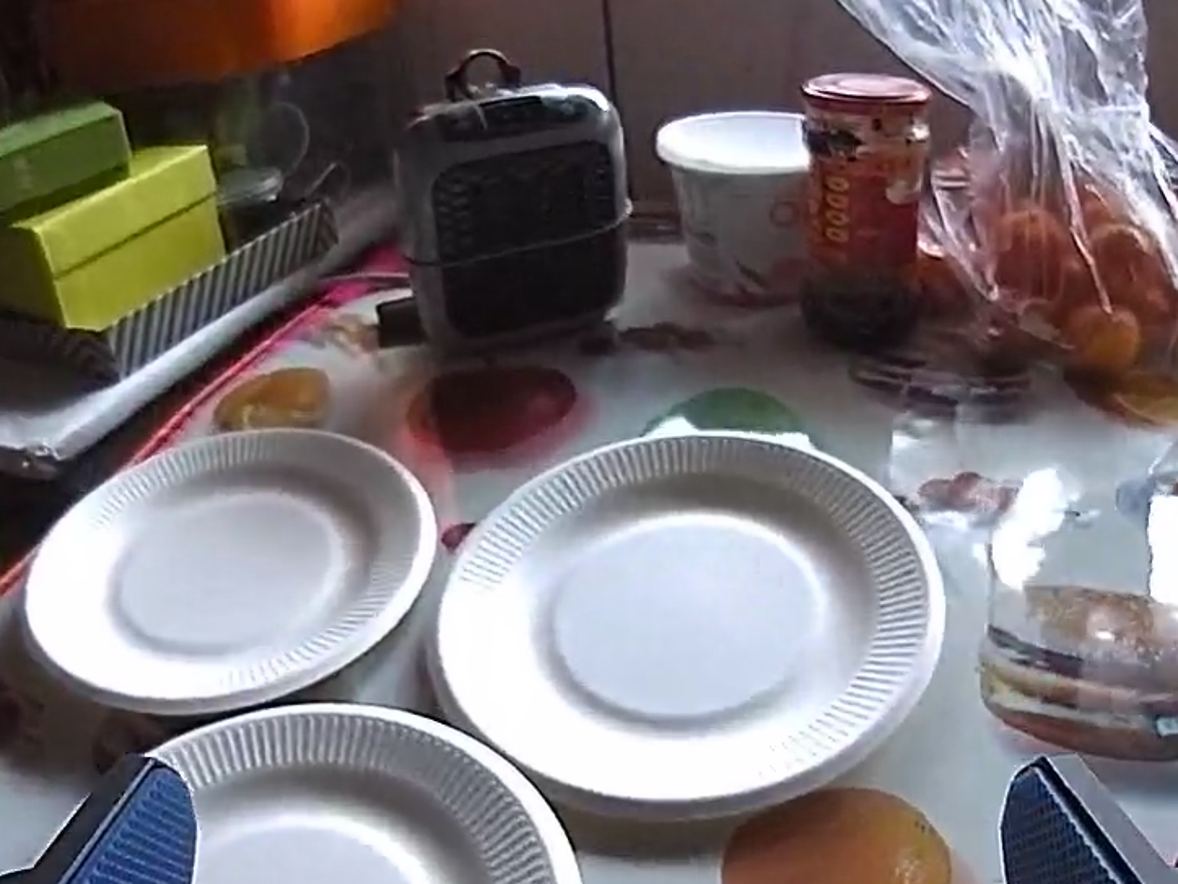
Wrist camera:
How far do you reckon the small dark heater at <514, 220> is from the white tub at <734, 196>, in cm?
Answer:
12.5 cm
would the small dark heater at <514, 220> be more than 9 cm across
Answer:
yep
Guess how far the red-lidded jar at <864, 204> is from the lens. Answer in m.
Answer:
0.470 m
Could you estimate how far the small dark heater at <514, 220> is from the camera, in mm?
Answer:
490 mm
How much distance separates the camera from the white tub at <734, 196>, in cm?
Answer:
52.8 cm
